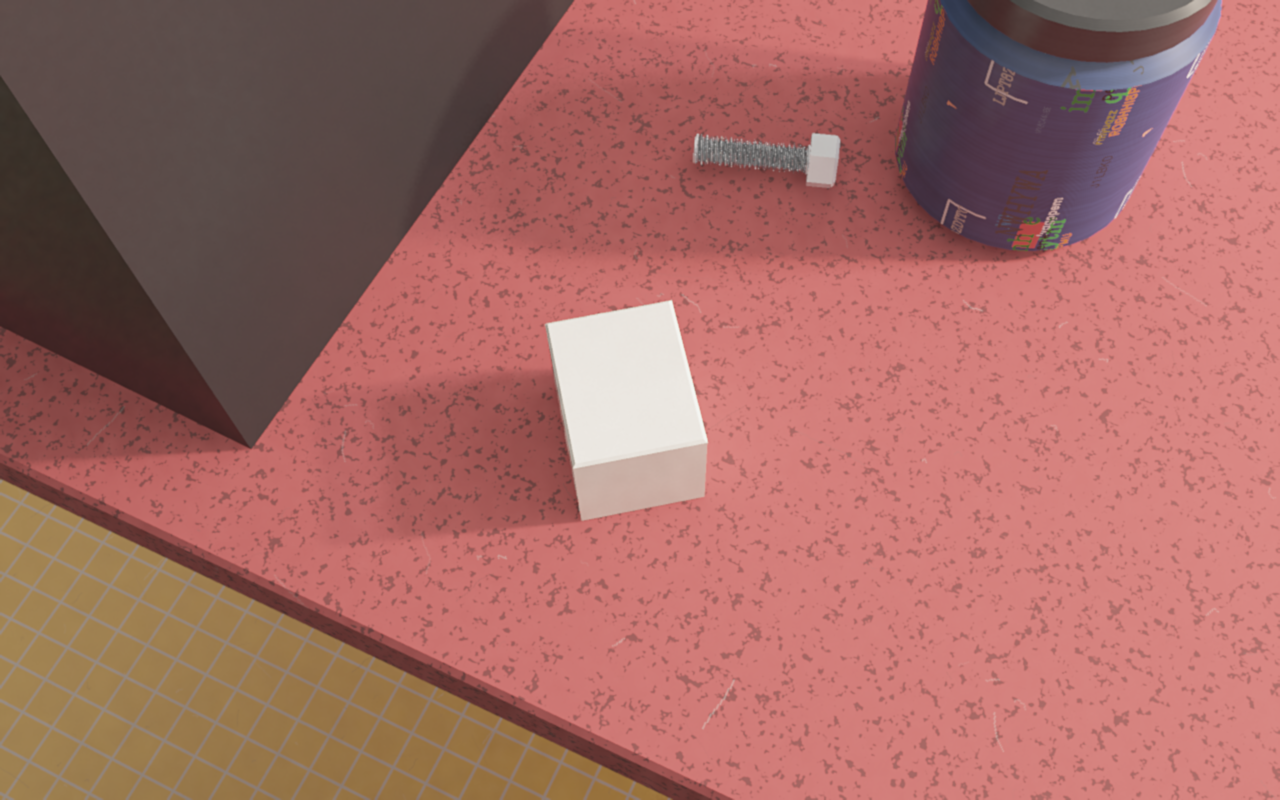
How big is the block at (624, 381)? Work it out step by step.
Actual size ≈ 5.6 cm
Edges: (611, 312), (649, 506)
Size in the image = √((649 − 611)² + (506 − 312)²) = 198 px
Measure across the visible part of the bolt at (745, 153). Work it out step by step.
Actual size ≈ 4.7 cm
Edges: (694, 148), (837, 162)
Size in the image = √((837 − 694)² + (162 − 148)²) = 144 px
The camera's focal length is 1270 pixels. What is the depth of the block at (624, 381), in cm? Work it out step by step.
Depth = focal length × actual size ÷ size in the image = 1270 × 5.6 ÷ 198 = 35.9 cm
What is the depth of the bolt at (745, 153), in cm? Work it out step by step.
Depth = focal length × actual size ÷ size in the image = 1270 × 4.7 ÷ 144 = 41.5 cm
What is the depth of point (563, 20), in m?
0.457
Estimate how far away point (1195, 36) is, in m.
0.338
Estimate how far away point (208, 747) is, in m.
1.067
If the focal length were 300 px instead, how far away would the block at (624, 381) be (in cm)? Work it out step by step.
Depth = focal length × actual size ÷ size in the image = 300 × 5.6 ÷ 198 = 8.5 cm
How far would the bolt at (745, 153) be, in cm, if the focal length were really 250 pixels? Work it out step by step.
Depth = focal length × actual size ÷ size in the image = 250 × 4.7 ÷ 144 = 8.2 cm
